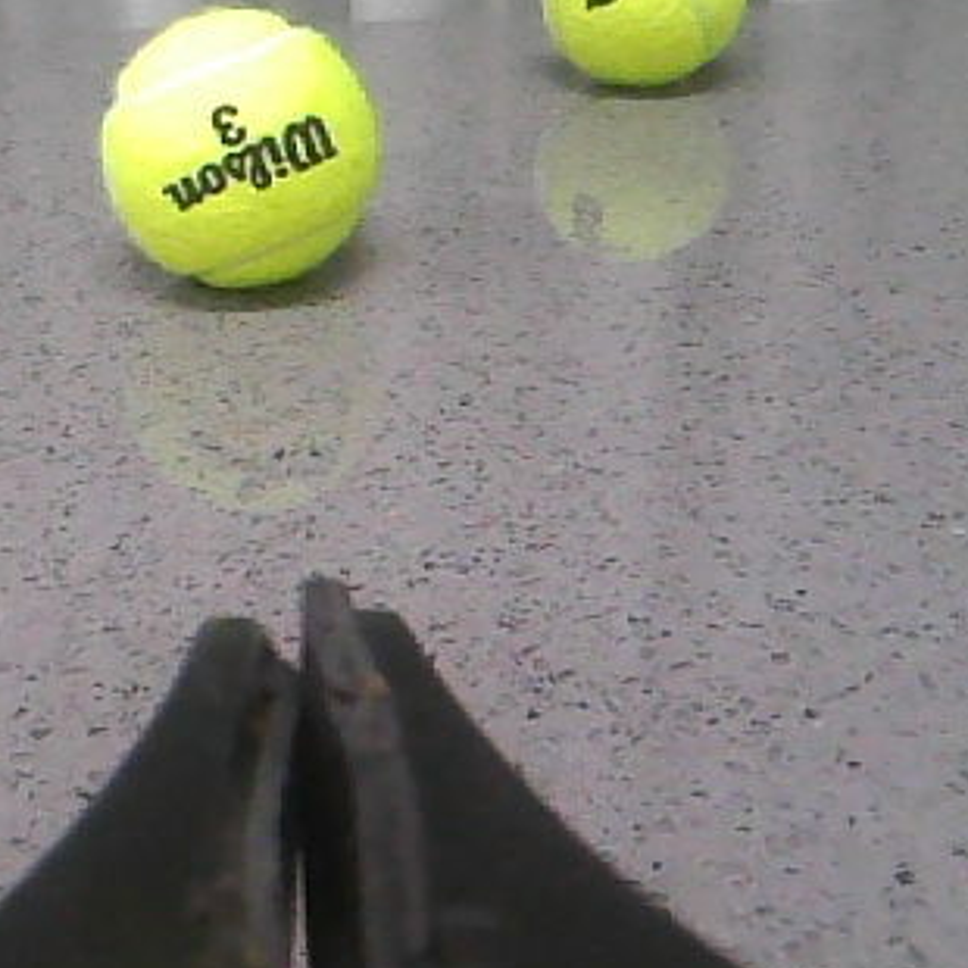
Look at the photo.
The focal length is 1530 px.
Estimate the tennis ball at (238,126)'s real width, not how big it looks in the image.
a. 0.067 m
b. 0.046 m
a
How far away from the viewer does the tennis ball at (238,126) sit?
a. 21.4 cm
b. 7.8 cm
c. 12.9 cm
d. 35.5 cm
d
